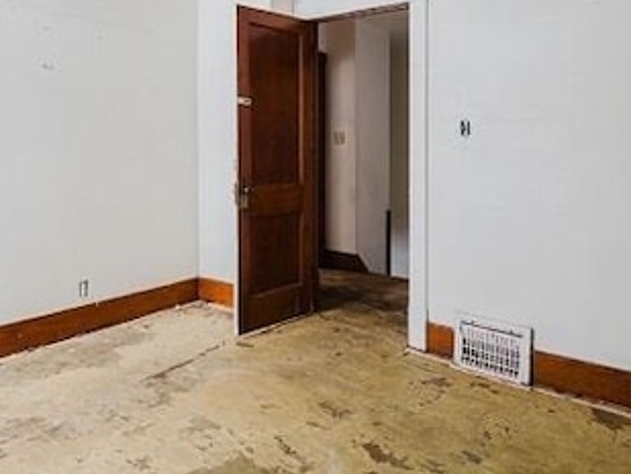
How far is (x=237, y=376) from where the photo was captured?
3222mm

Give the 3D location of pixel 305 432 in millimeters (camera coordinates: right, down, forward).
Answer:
(-85, 882, 2696)

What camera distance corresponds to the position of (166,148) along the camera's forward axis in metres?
4.28

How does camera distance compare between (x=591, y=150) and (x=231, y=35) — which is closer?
(x=591, y=150)

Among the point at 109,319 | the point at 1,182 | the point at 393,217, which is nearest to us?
the point at 1,182

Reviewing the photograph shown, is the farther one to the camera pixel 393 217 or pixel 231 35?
pixel 393 217

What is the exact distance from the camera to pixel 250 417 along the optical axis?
109 inches

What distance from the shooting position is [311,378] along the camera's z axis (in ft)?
10.8

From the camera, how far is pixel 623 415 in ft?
10.4

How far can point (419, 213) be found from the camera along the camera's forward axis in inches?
147

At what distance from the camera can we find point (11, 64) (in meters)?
3.07

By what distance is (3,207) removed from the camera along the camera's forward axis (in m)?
3.15

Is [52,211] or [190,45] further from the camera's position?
[190,45]

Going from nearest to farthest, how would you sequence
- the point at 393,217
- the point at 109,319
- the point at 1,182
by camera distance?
1. the point at 1,182
2. the point at 109,319
3. the point at 393,217

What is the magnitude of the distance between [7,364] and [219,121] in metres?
2.44

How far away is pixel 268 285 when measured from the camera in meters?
4.10

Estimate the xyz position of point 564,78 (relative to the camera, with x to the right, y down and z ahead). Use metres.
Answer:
(1.32, -0.90, 3.21)

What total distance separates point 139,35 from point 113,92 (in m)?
0.54

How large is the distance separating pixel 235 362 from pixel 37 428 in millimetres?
1238

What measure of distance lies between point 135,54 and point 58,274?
177 centimetres

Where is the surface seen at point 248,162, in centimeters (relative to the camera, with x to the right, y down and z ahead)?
(-50, -54, 376)

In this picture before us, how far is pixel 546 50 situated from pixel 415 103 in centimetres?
78

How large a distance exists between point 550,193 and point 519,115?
0.47 metres
